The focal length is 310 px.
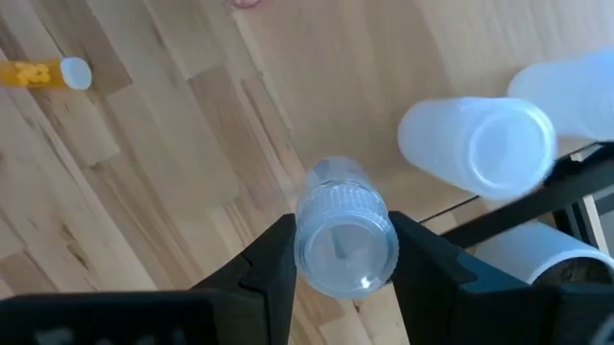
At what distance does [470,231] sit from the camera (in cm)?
12.8

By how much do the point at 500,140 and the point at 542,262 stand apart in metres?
0.23

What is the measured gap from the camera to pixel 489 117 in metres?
0.10

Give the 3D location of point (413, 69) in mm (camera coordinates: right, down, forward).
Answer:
(47, -49, 147)

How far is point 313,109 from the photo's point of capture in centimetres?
14.9

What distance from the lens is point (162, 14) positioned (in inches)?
10.67

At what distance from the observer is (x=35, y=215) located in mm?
300

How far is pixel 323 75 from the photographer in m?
0.15

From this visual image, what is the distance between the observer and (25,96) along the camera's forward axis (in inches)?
10.96

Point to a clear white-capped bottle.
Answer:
(343, 237)

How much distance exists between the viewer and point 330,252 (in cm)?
8.7

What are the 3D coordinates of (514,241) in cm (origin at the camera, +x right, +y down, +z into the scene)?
(19.5, 6.6, 29.8)

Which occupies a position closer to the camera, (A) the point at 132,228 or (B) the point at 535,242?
(B) the point at 535,242

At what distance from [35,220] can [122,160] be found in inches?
4.25

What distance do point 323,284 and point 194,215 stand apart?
0.25 m

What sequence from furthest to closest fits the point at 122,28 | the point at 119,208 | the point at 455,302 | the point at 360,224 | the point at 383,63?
the point at 119,208, the point at 122,28, the point at 383,63, the point at 360,224, the point at 455,302

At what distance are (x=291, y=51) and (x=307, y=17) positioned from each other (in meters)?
0.02

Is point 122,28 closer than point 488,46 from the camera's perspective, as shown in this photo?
No
